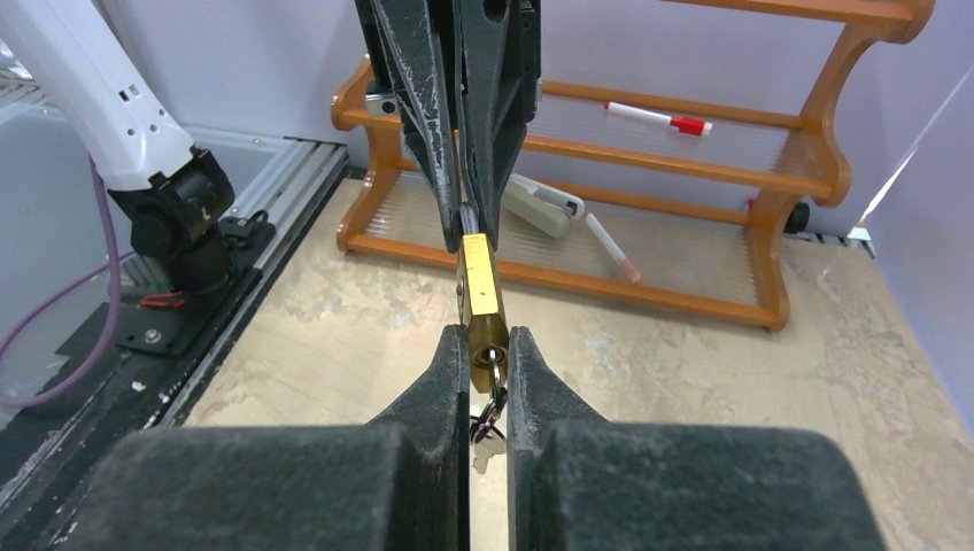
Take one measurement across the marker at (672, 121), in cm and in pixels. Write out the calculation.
True span ≈ 10.7 cm
Edge pixels: (607, 109), (709, 129)
Apparent span = √((709 − 607)² + (129 − 109)²) = 104 px
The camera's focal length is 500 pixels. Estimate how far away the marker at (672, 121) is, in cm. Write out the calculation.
Depth = focal length × true span ÷ apparent span = 500 × 10.7 ÷ 104 = 51.4 cm
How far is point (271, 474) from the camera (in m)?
0.033
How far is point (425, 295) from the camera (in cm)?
54.8
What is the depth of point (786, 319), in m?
0.507
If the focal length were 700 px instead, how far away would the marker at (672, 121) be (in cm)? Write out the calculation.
Depth = focal length × true span ÷ apparent span = 700 × 10.7 ÷ 104 = 72.0 cm
